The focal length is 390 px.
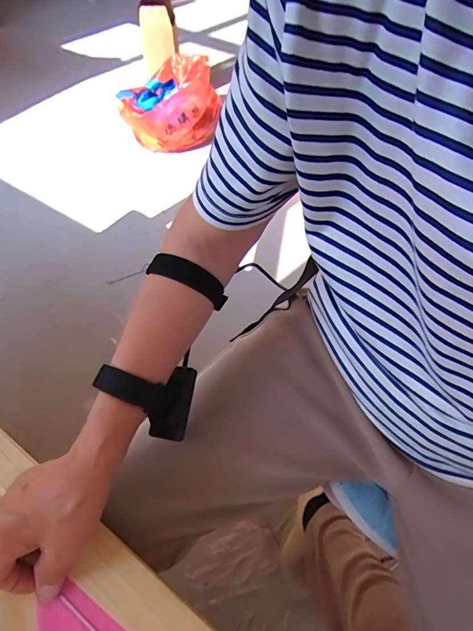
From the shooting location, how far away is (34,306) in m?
1.181

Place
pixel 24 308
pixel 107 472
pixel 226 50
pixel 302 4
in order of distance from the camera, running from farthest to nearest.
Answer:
pixel 226 50
pixel 24 308
pixel 107 472
pixel 302 4

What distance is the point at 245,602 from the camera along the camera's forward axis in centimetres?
73.9

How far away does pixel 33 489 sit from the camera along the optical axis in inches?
12.04

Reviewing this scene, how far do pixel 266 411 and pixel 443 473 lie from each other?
16.5 cm

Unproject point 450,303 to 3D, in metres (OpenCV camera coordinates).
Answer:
(0.122, -0.007, 0.223)

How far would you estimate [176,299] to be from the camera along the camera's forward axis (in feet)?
1.121

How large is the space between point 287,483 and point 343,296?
0.212m

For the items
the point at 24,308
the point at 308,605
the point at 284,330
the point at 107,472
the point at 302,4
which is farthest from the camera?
the point at 24,308

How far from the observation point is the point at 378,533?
1.425ft

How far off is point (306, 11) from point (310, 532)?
692 mm

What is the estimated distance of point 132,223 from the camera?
4.327 ft

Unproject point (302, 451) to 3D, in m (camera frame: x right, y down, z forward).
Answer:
(0.067, 0.138, 0.399)

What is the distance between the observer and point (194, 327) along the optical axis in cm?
35.7

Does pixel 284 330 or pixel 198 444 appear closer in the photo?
pixel 198 444

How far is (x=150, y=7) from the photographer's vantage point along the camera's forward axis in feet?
4.607

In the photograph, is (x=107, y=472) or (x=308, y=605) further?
(x=308, y=605)

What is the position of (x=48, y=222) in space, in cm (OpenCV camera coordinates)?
(-61.5, -30.5, 128.5)

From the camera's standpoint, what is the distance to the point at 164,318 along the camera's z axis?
0.341 meters

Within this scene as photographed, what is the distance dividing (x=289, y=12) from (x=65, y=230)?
1.233 metres

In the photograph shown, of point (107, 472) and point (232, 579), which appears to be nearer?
point (107, 472)

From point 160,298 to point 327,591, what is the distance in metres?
0.532

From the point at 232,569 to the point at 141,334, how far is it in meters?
0.638
